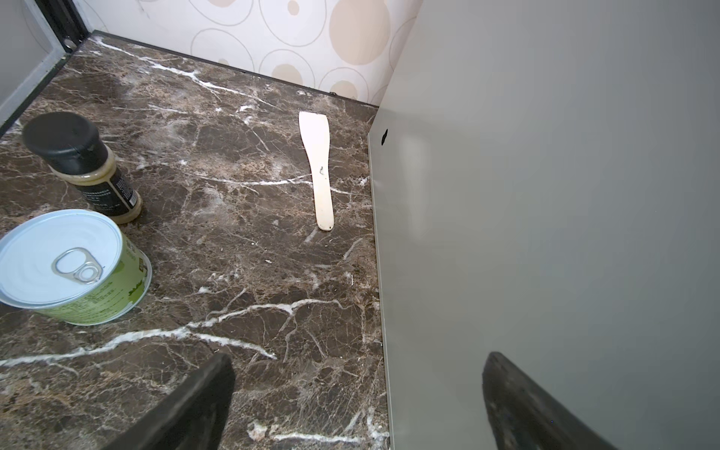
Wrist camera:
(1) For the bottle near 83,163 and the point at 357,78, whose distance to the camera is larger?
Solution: The point at 357,78.
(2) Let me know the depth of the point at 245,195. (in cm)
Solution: Approximately 32.7 cm.
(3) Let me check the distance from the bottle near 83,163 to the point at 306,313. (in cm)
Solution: Approximately 22.7 cm.
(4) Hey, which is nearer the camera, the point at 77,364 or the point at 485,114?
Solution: The point at 485,114.
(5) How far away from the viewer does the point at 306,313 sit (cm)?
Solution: Approximately 28.4 cm.
